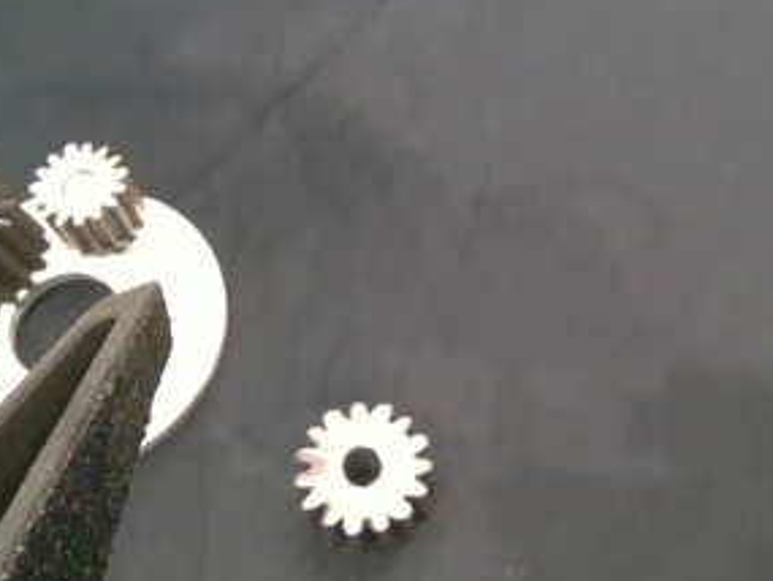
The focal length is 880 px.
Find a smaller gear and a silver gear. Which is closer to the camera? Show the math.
Smaller gear: at (85, 196), depth ≈ 37.3 cm
Silver gear: at (364, 460), depth ≈ 33.7 cm
Compare the depths: 33.7 < 37.3
Answer: silver gear
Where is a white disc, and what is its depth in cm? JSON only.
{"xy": [172, 256], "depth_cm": 39.5}
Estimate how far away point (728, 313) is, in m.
0.379
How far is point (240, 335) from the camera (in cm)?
38.4
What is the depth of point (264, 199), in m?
0.413
